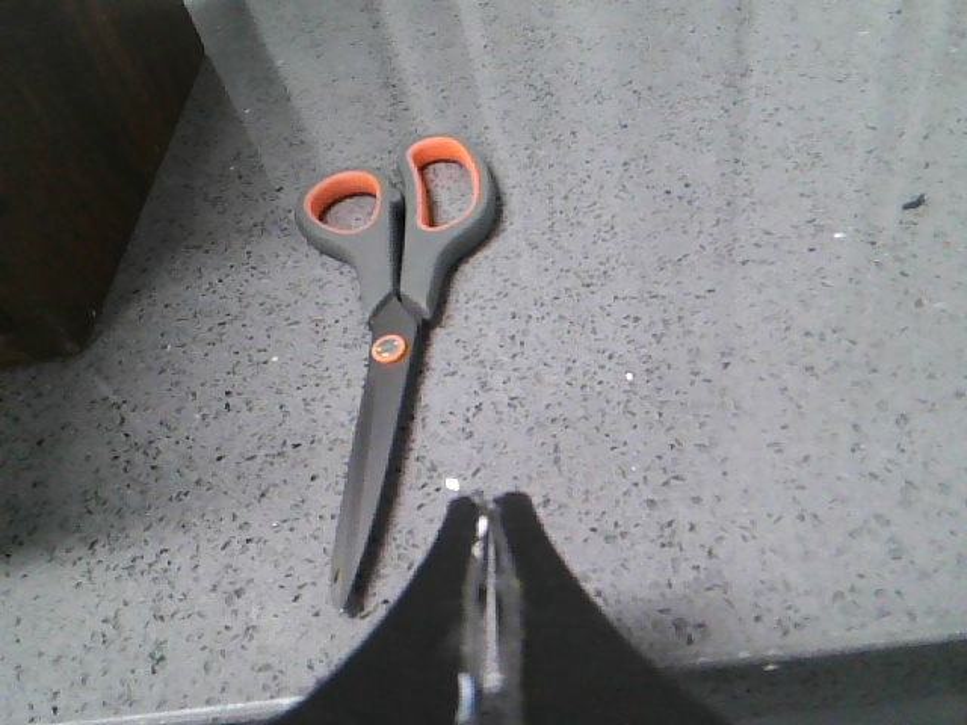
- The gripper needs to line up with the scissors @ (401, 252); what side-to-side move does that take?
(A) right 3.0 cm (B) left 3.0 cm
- B
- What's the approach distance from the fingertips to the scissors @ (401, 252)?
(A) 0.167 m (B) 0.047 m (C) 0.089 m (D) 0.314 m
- A
